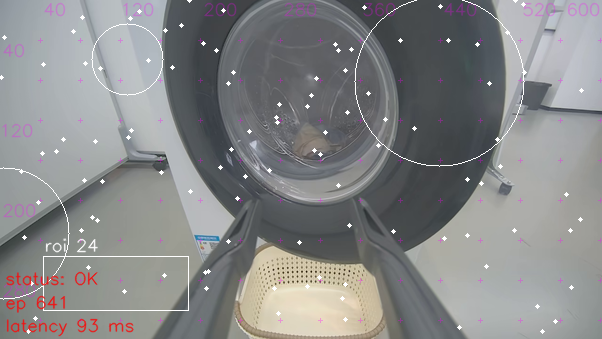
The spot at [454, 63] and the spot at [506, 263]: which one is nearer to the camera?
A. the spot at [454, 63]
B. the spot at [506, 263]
A
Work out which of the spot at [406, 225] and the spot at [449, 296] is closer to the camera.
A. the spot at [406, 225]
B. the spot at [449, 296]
A
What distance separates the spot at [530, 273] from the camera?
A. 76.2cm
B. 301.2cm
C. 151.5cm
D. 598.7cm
A
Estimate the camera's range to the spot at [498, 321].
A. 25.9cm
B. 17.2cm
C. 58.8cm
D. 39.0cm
C
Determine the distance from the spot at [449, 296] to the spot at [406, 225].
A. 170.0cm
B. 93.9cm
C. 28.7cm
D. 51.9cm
D
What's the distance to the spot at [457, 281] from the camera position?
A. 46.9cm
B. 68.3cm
B
